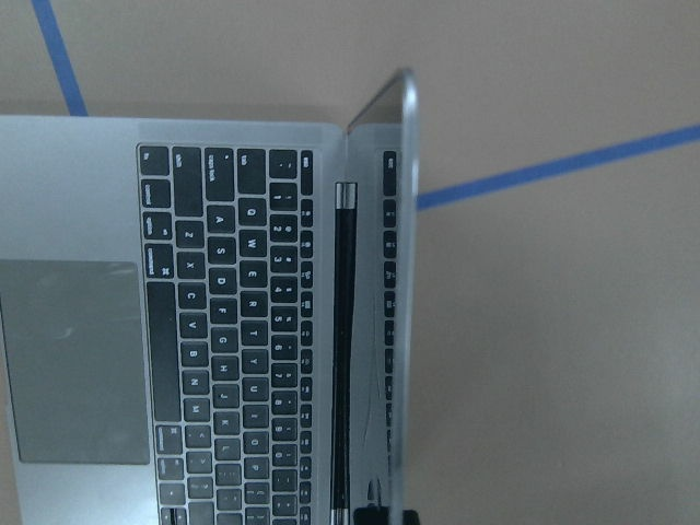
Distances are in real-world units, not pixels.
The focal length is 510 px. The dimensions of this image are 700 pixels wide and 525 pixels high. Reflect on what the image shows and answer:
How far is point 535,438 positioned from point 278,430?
179 mm

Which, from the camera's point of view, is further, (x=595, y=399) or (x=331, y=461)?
(x=595, y=399)

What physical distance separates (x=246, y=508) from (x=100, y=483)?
0.301 ft

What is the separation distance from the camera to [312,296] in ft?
0.964

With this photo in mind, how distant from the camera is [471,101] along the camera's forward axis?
29.5 centimetres

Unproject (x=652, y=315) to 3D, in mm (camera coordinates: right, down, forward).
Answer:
(196, 33, 328)

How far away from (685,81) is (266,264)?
263mm

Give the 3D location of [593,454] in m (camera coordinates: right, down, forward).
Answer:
(0.171, 0.133, 0.356)

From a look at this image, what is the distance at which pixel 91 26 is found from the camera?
0.933 feet

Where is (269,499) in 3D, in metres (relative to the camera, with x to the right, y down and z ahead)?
(-0.050, 0.146, 0.316)

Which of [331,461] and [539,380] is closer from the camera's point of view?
[331,461]

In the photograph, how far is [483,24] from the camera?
0.285 m

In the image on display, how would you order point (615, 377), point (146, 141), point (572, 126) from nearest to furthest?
point (146, 141) < point (572, 126) < point (615, 377)

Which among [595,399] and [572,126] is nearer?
[572,126]

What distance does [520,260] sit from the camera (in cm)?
31.9

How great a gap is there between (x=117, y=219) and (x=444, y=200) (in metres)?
0.189

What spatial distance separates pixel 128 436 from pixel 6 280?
0.115 metres

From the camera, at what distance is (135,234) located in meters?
0.283

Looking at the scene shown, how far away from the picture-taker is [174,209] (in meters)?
0.281

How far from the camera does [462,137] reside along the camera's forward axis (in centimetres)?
30.0

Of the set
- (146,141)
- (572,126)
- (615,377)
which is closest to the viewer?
(146,141)

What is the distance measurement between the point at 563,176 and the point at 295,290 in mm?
174

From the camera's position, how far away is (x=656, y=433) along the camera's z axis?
1.150ft
